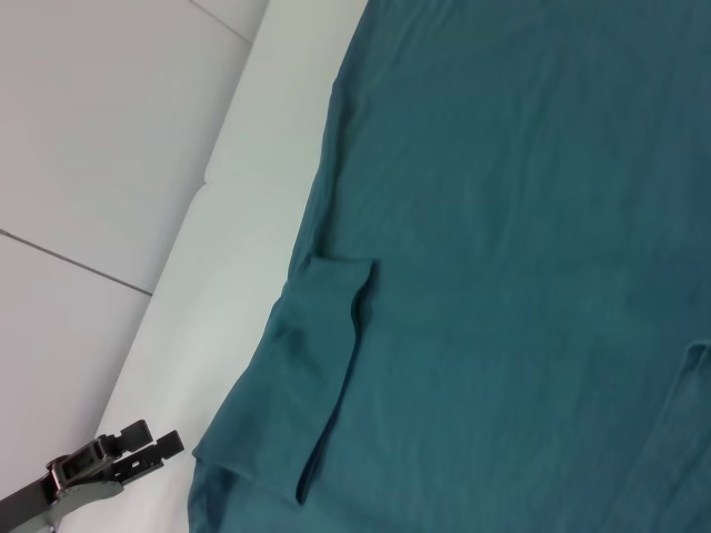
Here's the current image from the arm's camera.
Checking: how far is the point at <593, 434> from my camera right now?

roughly 32.4 centimetres

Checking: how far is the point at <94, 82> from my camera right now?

roughly 83.4 centimetres

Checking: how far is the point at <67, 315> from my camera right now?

roughly 80.0 centimetres

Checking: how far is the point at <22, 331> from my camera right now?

roughly 76.8 centimetres

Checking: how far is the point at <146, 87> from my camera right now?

roughly 87.2 centimetres

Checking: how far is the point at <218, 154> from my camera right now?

roughly 88.9 centimetres

